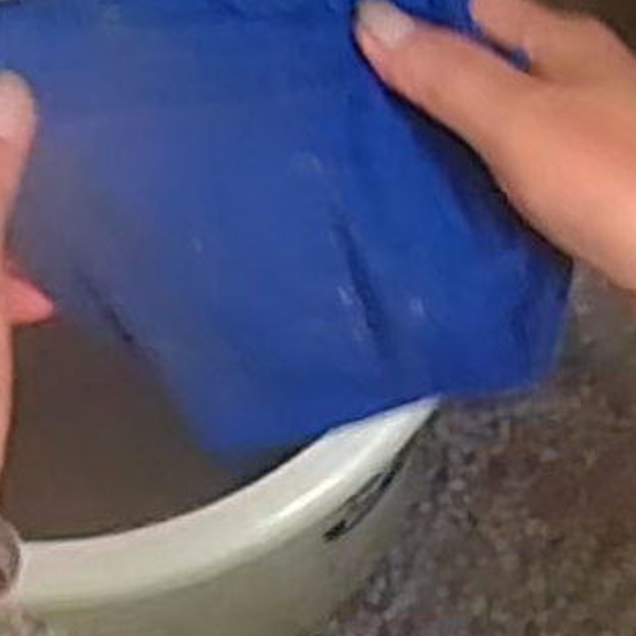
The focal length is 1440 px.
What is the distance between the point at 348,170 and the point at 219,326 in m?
0.052

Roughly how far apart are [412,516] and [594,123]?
53.1cm

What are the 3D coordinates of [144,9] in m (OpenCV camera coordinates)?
(-0.042, -0.076, 0.359)

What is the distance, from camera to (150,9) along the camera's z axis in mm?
360

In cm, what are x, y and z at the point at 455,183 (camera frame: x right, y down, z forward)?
(3.6, -3.6, 37.8)

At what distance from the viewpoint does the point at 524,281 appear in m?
0.385

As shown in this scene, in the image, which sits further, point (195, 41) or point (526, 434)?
point (526, 434)

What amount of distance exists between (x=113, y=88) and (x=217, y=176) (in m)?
0.033

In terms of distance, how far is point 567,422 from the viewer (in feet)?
2.841

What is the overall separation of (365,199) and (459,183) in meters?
0.026

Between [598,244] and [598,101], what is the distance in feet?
0.116

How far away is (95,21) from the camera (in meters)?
0.355

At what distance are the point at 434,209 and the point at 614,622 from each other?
491mm

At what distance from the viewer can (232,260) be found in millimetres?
373

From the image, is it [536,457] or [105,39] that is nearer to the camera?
[105,39]

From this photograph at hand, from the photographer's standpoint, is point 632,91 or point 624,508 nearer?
point 632,91

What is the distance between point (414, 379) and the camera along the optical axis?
39.0 centimetres

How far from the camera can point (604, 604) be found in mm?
807

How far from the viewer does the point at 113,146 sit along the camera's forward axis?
362mm

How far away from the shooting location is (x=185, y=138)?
365 millimetres

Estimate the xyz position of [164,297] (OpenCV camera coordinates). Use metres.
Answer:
(-0.039, -0.005, 0.372)
